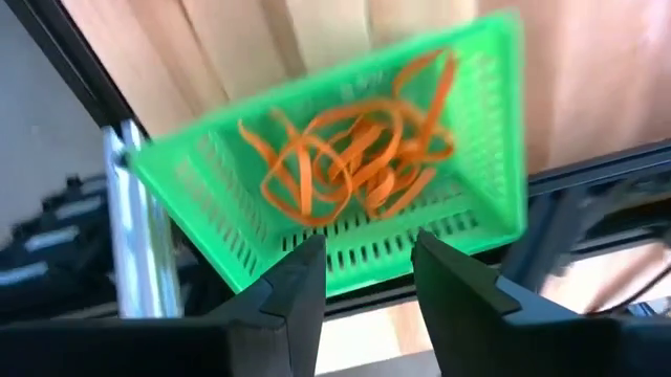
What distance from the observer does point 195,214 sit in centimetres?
15.6

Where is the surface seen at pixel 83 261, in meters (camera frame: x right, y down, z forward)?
(-0.198, 0.056, 0.258)

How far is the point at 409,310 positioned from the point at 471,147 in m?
0.173

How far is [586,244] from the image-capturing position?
9.42 inches

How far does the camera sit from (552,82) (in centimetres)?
18.8

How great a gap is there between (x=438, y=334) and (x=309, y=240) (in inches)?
1.63

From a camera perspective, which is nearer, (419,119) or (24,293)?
(419,119)

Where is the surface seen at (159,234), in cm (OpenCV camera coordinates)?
(-9.4, 2.3, 17.5)

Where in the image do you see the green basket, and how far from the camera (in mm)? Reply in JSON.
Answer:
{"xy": [484, 199], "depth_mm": 188}

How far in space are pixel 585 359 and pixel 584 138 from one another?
0.216 metres

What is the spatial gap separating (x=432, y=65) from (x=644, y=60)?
12.2cm

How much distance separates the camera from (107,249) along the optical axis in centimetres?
26.7

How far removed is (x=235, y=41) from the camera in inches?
6.40

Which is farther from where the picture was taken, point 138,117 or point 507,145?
point 138,117

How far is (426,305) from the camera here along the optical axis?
0.299 ft

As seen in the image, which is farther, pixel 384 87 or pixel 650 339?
pixel 384 87

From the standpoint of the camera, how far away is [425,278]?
9.2 cm

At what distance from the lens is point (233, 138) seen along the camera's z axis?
185mm
